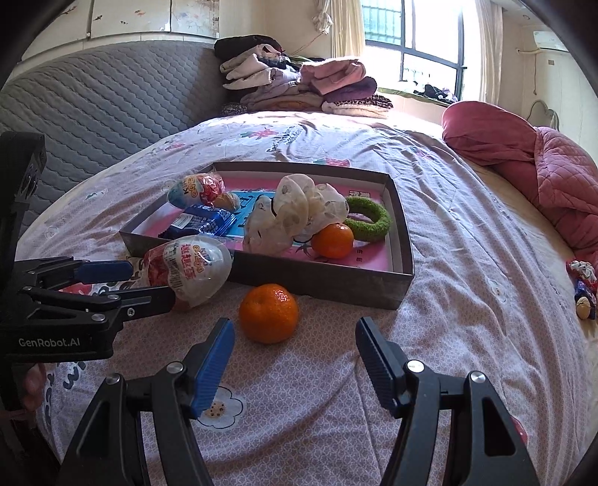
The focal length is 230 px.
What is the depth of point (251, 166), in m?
0.361
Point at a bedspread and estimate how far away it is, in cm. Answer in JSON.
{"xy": [299, 415], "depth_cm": 11.3}
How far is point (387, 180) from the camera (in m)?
0.314
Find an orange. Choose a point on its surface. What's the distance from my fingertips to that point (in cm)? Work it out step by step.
Where the fingertips would meet: at (298, 325), depth ≈ 12.9 cm
Orange: at (268, 311), depth ≈ 13.9 cm
Forward = object depth - fingertip depth = 13.9 - 12.9 = 1.0 cm
Right of the fingertips ≈ -1.8 cm
Down from the fingertips ≈ -0.6 cm
Distance = sqrt(forward^2 + right^2 + down^2) = sqrt(1.0^2 + (-1.8)^2 + (-0.6)^2) = 2.1 cm
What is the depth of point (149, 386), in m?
0.063
